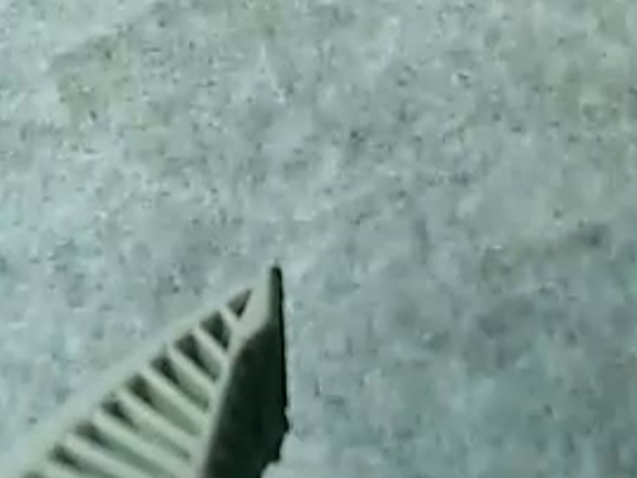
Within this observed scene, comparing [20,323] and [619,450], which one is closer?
[619,450]

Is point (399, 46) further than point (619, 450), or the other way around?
point (399, 46)

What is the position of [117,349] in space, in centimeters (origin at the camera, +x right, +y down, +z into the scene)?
(-3.0, 1.6, 16.8)

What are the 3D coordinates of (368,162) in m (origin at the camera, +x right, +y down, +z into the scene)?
(0.008, -0.012, 0.168)

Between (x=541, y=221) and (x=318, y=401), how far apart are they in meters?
0.042

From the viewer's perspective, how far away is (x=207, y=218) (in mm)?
170

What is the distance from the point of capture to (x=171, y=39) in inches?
7.05

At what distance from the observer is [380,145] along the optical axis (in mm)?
168

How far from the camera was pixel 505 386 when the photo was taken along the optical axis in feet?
0.512

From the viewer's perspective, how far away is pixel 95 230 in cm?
17.3

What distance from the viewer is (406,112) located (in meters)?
0.169

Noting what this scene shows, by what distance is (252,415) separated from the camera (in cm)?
11.0

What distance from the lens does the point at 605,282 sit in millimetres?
156

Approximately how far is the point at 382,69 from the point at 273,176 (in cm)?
2.5

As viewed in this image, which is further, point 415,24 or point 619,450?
point 415,24

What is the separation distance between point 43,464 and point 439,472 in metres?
0.073

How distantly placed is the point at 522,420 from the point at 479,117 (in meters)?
0.046

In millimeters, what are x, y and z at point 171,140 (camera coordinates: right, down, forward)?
(-24, -16, 174)

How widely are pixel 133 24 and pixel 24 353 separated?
0.056m

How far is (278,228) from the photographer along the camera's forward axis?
16.8 centimetres
